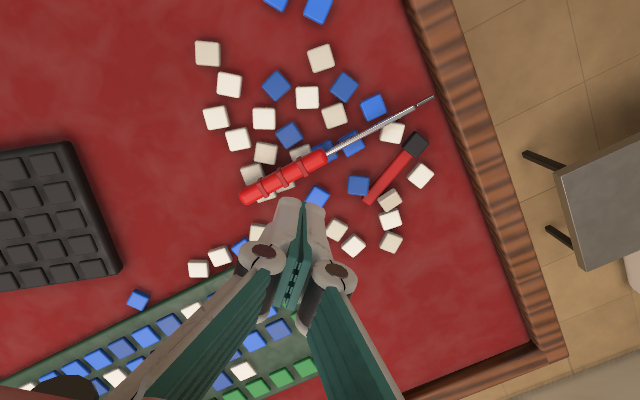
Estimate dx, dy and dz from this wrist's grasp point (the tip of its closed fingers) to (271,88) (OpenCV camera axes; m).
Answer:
(-0.048, -0.154, 0.258)

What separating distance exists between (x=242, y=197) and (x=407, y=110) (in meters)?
0.238

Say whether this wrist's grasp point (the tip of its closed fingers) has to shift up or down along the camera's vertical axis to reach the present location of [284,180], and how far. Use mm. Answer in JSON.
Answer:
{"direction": "up", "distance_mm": 42}

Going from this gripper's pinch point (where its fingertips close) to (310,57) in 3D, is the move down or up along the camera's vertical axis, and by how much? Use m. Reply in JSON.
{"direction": "up", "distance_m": 0.188}

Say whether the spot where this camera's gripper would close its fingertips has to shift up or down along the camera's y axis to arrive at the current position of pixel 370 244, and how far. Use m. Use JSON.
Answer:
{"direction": "down", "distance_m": 0.051}

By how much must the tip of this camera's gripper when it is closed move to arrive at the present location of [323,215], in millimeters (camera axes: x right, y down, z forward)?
(14, -9, 2)

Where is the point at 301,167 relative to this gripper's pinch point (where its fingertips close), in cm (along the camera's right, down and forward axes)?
(-1.2, -5.8, 27.3)

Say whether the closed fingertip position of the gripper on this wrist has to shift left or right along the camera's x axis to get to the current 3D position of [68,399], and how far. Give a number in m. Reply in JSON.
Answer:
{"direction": "left", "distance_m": 0.020}

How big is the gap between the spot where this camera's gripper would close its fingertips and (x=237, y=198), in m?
0.338

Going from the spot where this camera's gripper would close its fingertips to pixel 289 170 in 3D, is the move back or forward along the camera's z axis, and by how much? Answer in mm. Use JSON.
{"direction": "forward", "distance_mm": 276}

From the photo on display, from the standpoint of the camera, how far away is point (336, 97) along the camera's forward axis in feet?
1.466

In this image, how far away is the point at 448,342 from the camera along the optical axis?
1.988 feet

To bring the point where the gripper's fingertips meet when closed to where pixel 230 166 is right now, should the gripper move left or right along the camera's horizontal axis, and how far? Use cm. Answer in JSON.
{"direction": "left", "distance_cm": 11.0}

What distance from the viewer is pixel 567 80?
46.07 inches

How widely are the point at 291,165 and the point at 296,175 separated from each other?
0.047 feet

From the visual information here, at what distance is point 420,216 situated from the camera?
1.686 ft

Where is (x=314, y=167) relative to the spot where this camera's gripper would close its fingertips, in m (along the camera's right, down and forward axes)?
(0.005, -0.058, 0.275)

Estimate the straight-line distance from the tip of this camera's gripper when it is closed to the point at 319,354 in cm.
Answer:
6.8

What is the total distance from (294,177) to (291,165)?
16mm

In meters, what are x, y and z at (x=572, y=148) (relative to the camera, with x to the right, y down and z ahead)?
(0.915, -0.187, 1.259)
